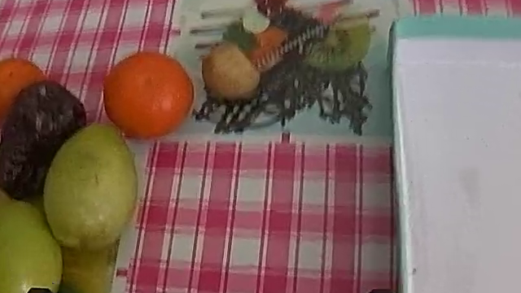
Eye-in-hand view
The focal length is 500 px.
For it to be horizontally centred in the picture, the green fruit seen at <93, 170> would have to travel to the right.
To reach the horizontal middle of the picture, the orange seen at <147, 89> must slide right.
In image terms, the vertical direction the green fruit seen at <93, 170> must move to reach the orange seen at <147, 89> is up.
